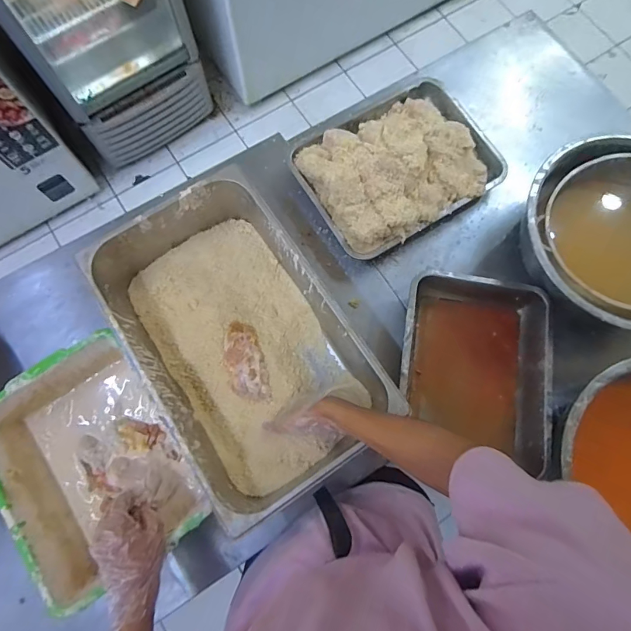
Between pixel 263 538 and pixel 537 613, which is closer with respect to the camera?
pixel 537 613

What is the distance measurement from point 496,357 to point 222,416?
0.52 metres

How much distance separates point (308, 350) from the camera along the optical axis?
80.4cm

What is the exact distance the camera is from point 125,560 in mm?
556

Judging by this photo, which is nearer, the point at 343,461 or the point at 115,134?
the point at 343,461

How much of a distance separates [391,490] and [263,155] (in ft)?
2.35

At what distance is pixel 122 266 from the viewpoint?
78.8 cm

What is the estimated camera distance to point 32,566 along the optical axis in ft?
1.96

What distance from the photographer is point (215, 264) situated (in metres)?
0.82

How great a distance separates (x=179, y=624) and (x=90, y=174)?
181.0 centimetres

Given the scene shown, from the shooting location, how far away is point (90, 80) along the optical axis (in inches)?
61.38

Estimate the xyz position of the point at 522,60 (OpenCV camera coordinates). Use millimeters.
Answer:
(502, -620, 1015)

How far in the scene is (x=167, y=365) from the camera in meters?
0.77

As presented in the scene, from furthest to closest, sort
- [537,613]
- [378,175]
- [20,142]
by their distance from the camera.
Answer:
1. [20,142]
2. [378,175]
3. [537,613]

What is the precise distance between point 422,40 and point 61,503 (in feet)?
8.69

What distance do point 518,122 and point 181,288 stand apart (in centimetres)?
83.6

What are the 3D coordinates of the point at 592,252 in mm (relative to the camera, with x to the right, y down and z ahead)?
(577, -132, 868)

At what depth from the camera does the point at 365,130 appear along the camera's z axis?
0.86 m

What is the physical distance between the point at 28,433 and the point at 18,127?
47.65 inches

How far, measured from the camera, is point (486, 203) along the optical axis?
0.91 metres

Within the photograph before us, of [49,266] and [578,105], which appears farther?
[578,105]

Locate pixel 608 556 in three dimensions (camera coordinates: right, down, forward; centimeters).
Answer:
(14.4, 11.9, 20.6)

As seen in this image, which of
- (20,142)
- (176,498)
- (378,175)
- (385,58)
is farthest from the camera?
(385,58)
